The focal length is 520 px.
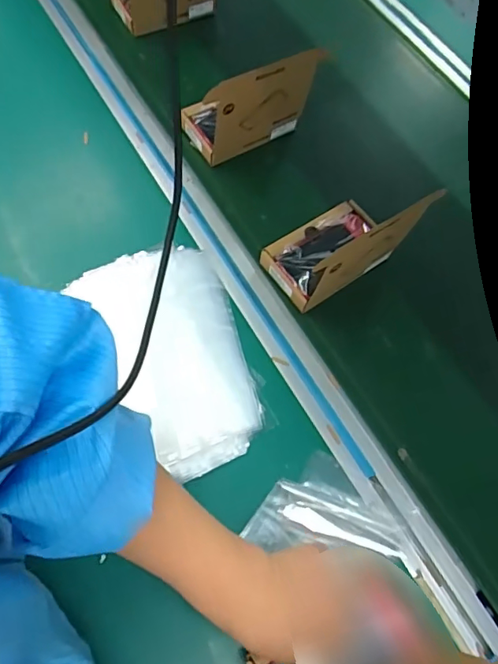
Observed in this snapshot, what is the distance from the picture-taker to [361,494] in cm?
47.3

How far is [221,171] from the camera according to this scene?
0.64m

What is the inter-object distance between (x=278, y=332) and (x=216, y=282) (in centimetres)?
8.5

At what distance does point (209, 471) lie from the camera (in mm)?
474

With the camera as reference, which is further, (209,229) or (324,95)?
(324,95)

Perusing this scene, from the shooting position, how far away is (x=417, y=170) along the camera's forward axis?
76.2 cm

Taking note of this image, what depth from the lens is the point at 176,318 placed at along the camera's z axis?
0.53 meters

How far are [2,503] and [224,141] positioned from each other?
475 mm

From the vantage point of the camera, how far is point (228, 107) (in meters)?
0.56

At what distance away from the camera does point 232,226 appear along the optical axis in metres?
0.62

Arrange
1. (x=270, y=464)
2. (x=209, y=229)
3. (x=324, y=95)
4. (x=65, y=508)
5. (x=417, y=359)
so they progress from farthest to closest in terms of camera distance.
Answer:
(x=324, y=95) → (x=209, y=229) → (x=417, y=359) → (x=270, y=464) → (x=65, y=508)

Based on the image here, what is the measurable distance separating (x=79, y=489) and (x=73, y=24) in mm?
748

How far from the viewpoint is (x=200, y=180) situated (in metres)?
0.63

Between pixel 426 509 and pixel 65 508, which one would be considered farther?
pixel 426 509

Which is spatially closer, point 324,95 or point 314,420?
point 314,420

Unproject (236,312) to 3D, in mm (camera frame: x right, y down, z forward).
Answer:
(-13, -20, 545)

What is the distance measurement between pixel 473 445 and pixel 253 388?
21.7cm

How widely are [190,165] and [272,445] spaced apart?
35.7 cm

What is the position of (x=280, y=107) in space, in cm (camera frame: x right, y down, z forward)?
(3.7, -26.3, 60.8)

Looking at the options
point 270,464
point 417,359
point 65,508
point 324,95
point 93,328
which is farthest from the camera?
point 324,95

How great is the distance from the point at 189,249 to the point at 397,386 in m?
0.27

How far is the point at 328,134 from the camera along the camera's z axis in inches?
27.83

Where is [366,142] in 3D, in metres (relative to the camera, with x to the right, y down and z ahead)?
(0.168, -0.270, 0.738)
